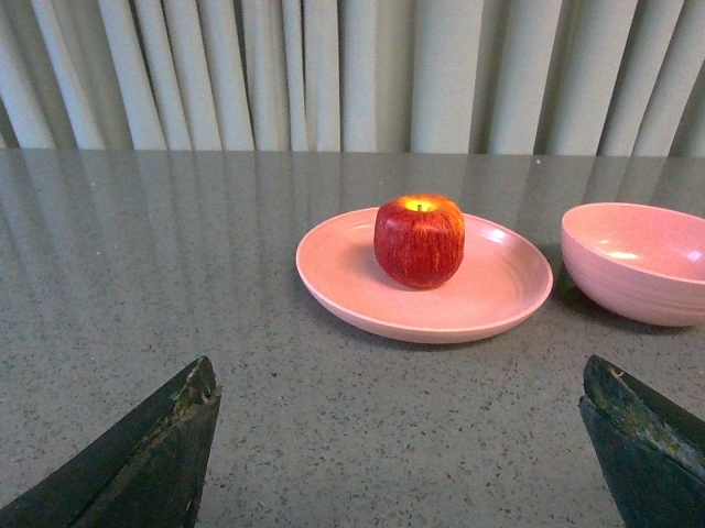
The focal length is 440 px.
<question>Were the plate located at 500,285 exchanged with an item placed at the very middle of the picture, in which direction, right or left, would the plate located at 500,285 be carried?
A) left
B) right</question>
<answer>A</answer>
<question>For someone standing behind the camera and looking the same way, is the plate located at 500,285 to their right or left?
A) right
B) left</question>
<answer>A</answer>
<question>Pulling the bowl located at 657,250 toward the side edge of the photo it's farthest from: right or left?
A) right
B) left</question>
<answer>B</answer>
